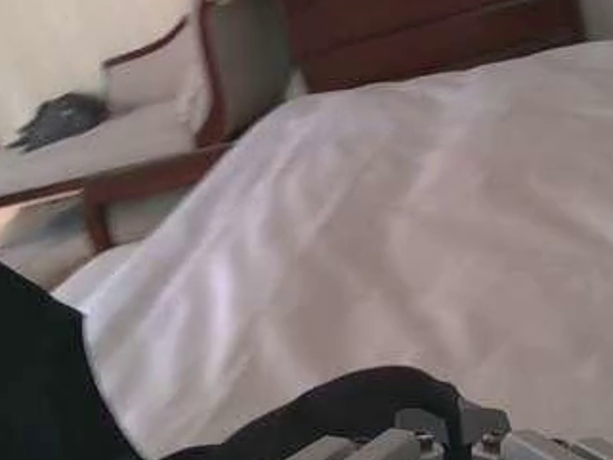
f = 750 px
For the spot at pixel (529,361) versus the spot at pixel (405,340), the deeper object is the spot at pixel (405,340).
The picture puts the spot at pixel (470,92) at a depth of 122 centimetres.
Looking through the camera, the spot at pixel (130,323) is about 88 centimetres away.
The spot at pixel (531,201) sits 78 centimetres from the camera.
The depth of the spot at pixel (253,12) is 308 centimetres.
